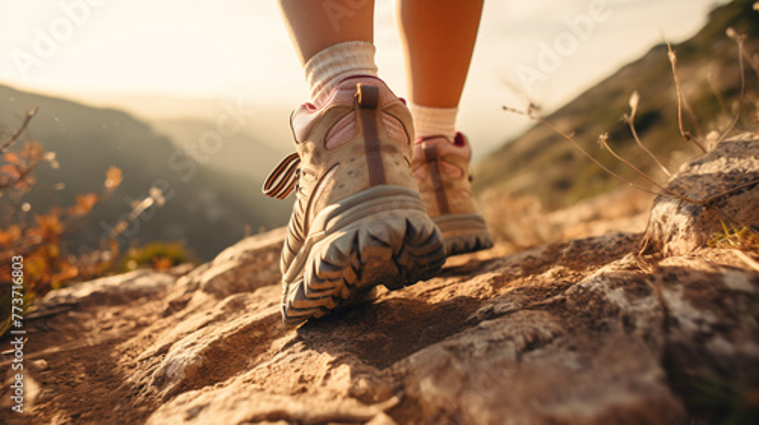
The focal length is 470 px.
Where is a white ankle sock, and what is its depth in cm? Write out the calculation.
Position in the image: (337, 67)
Opposite edges: (308, 85), (374, 46)
Span in pixels = √((374 - 308)² + (85 - 46)²) = 77 px
Physical span ≈ 6.0 cm
Depth = focal length · physical span / span in pixels = 470 · 6.0 / 77 = 36.6 cm
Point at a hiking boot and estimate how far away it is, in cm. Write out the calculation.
Position in the image: (352, 202)
Opposite edges: (343, 302), (362, 78)
Span in pixels = √((362 - 343)² + (302 - 78)²) = 225 px
Physical span ≈ 16.5 cm
Depth = focal length · physical span / span in pixels = 470 · 16.5 / 225 = 34.5 cm
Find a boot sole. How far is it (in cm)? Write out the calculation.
Position in the image: (362, 252)
Opposite edges: (283, 298), (425, 214)
Span in pixels = √((425 - 283)² + (298 - 214)²) = 165 px
Physical span ≈ 11.4 cm
Depth = focal length · physical span / span in pixels = 470 · 11.4 / 165 = 32.5 cm
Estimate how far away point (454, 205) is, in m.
0.51
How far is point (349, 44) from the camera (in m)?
0.37
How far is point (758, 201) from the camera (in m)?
0.30
